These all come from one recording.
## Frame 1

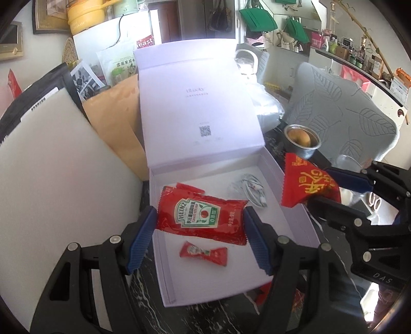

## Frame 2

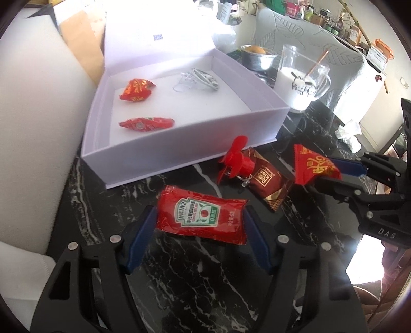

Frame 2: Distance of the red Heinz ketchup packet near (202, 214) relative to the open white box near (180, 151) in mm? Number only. 67
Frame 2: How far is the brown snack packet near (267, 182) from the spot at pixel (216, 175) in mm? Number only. 57
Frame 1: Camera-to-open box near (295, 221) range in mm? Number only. 216
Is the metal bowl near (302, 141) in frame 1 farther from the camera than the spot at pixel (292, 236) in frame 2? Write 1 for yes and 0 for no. 1
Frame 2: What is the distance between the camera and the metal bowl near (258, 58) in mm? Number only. 282
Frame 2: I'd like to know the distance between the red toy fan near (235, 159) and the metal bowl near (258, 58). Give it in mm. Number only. 297
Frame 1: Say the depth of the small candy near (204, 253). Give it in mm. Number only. 204
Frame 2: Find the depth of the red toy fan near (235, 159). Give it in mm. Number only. 140
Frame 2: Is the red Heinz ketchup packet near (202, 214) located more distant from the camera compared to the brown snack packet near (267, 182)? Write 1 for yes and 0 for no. 0
